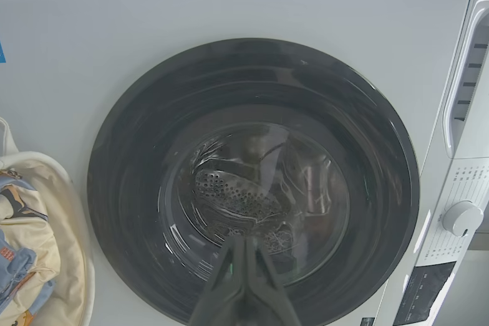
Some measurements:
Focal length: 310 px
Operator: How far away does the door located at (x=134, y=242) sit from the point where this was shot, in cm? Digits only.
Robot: 49.3
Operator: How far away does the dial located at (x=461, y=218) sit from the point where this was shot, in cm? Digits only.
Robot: 48.6
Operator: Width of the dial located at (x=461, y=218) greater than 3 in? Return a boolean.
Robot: False
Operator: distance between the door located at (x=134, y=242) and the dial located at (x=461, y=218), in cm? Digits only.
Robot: 52.6
